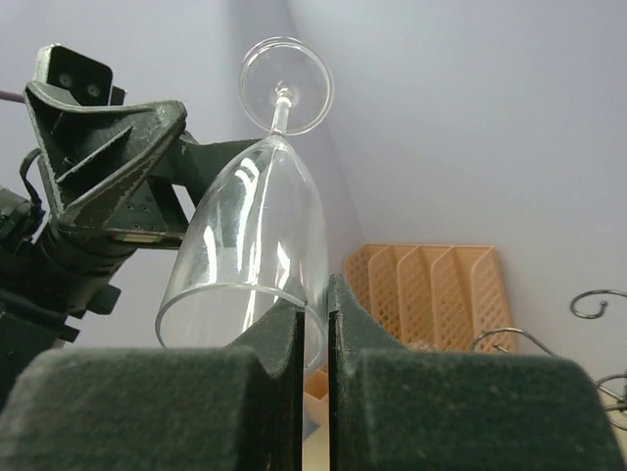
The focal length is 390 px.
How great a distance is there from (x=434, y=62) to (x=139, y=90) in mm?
493

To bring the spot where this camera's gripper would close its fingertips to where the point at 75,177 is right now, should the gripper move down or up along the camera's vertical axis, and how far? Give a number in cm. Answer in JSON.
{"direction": "up", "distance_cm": 4.8}

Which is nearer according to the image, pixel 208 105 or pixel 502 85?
pixel 502 85

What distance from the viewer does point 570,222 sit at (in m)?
0.59

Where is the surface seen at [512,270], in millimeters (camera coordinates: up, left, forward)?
(-54, -353, 701)

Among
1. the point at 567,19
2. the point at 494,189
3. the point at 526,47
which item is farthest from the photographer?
the point at 494,189

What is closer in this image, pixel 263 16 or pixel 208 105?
pixel 208 105

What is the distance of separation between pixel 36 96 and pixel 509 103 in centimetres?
60.1

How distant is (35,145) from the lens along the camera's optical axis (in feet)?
1.79

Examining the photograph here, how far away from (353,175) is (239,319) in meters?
0.78

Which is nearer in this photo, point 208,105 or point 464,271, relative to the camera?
point 208,105

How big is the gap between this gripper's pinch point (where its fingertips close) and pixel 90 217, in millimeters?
125

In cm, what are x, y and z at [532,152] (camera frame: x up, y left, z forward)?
(13.7, -33.1, 59.4)

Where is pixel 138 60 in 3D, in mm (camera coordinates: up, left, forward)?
(296, 299, 626)

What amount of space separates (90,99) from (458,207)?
62.7 centimetres

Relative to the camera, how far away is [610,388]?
65.4cm

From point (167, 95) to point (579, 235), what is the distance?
71.1 cm

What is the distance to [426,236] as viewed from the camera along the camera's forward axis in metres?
0.81

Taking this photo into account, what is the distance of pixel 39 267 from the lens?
0.26 metres

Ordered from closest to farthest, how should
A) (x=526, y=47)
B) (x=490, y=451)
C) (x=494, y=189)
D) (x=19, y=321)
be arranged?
(x=490, y=451)
(x=19, y=321)
(x=526, y=47)
(x=494, y=189)

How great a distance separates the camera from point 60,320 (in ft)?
0.88

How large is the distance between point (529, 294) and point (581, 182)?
0.23 meters

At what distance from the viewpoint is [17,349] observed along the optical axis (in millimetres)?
247

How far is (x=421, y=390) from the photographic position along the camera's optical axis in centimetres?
3.3

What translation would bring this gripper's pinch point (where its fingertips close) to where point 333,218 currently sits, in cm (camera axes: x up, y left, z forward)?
(6.7, -3.2, 74.0)

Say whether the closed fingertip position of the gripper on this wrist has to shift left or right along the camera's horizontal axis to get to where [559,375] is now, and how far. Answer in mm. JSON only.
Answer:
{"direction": "right", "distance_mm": 22}

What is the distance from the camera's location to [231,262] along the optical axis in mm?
119
